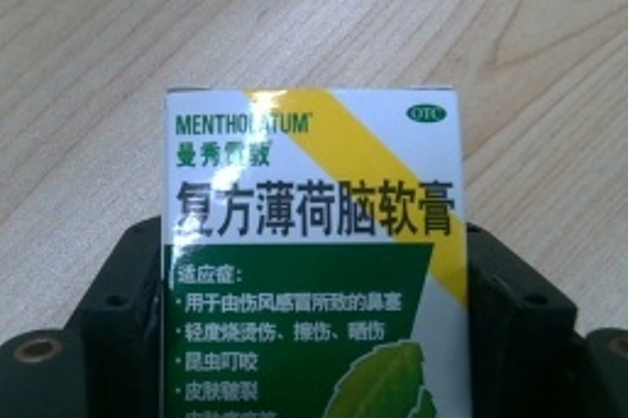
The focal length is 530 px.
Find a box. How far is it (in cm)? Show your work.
Pixel: (318, 385)
Edge pixels: (164, 295), (465, 295)
Size in the image = 465 - 164 = 301 px
True size: about 4.5 cm
Depth = focal length * true size / size in the image = 530 * 4.5 / 301 = 7.9 cm
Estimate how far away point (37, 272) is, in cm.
12.3
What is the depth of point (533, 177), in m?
0.126
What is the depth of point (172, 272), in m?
0.079
